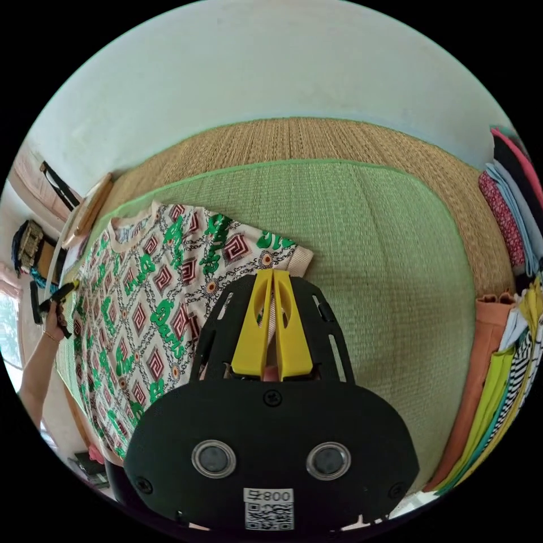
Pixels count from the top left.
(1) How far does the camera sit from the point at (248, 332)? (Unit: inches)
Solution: around 2.9 in
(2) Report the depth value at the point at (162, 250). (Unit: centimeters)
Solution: around 26.4 cm
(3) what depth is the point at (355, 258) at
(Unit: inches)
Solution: around 7.8 in
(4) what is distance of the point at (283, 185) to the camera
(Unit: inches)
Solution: around 10.2 in
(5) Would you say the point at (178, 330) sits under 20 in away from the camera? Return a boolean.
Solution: true
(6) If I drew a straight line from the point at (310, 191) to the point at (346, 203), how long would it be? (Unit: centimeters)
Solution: around 6.3 cm
